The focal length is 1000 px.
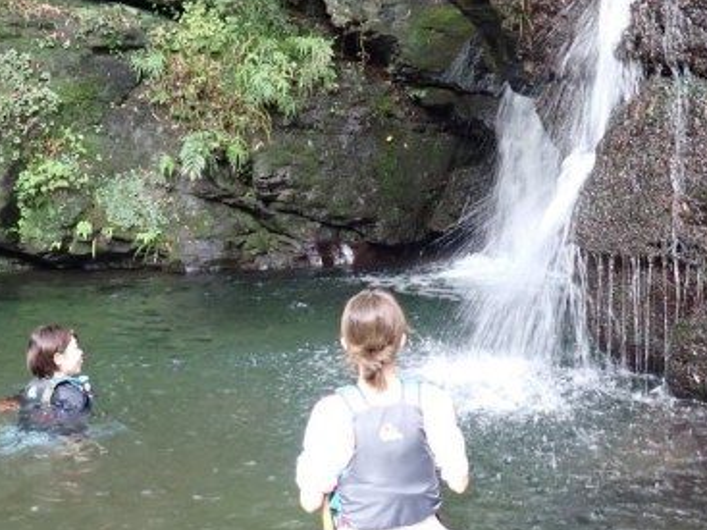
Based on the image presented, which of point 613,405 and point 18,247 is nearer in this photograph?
point 613,405

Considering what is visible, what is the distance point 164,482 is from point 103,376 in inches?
82.5

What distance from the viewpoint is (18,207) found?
10629mm

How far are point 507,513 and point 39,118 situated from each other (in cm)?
741

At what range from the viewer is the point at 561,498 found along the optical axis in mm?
5430

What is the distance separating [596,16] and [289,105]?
3782 millimetres

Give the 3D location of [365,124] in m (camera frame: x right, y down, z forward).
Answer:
(0.13, -1.68, 11.83)

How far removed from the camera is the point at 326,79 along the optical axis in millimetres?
11534

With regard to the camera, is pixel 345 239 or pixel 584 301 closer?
pixel 584 301

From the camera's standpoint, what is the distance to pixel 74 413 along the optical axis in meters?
5.89

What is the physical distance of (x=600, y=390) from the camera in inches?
288

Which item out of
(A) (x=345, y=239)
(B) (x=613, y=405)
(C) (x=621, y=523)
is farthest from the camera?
(A) (x=345, y=239)

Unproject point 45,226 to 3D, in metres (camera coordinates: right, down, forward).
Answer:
(-3.35, -0.42, 10.69)

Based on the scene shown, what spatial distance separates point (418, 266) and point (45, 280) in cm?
425

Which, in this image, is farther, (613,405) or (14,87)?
(14,87)

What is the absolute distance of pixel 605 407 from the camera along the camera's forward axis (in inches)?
273

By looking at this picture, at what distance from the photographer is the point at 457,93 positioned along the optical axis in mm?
11796

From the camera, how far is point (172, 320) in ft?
29.4

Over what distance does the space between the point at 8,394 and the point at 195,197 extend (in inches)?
187

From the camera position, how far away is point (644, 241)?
7430 millimetres

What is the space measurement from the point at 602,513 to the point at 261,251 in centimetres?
678

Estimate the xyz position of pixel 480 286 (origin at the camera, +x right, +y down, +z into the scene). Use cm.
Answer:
(133, 21, 1070)

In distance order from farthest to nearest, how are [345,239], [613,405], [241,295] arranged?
[345,239], [241,295], [613,405]
